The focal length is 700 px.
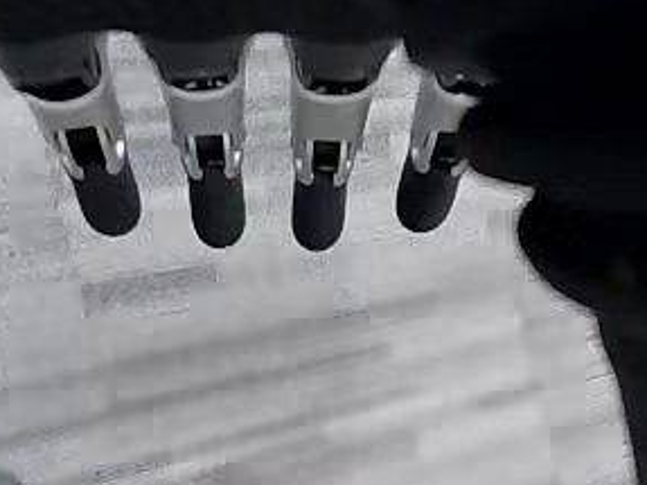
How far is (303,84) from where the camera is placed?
0.13 m

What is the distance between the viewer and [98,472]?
58.0 cm

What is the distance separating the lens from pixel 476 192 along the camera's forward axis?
0.80 m

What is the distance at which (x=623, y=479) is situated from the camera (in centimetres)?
80.0

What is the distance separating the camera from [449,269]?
0.77 m

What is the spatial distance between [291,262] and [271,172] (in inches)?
3.49

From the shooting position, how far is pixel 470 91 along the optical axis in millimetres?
70

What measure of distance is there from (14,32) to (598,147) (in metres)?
0.06

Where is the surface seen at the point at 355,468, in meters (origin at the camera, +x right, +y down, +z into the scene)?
(0.032, 0.222, 0.670)

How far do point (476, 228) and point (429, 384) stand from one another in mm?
182

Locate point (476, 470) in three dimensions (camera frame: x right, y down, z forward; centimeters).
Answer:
(16.6, 24.2, 72.4)

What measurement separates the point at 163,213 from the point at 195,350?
0.421ft

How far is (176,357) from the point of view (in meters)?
0.63

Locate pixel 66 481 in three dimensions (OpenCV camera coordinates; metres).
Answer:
(-0.219, 0.201, 0.570)

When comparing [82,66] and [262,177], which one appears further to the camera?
[262,177]

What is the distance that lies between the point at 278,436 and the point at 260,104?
320mm

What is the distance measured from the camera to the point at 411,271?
2.450 feet

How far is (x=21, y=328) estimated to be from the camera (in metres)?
0.59

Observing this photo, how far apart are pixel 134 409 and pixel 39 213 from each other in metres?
0.19
